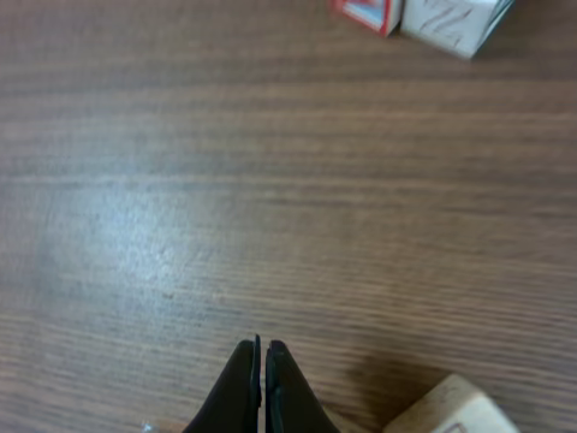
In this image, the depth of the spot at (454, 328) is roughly 134mm.
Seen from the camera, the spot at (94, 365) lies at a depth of 152mm.
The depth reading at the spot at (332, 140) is 157mm.
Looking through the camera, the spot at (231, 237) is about 155mm away.
